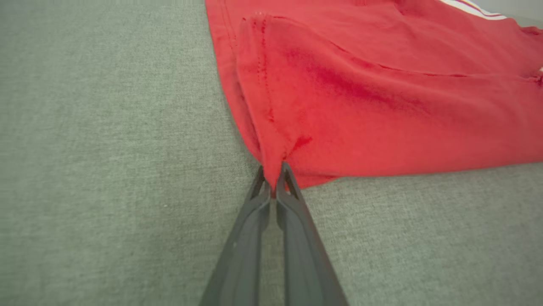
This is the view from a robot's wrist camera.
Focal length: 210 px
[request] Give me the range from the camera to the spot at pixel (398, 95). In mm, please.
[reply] 130 mm
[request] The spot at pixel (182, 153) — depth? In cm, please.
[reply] 10.6 cm
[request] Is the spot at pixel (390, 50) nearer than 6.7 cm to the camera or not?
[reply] No
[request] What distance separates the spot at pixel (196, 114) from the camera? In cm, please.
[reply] 11.8 cm
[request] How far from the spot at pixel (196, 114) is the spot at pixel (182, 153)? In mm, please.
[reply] 25 mm
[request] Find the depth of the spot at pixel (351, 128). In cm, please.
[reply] 12.2 cm
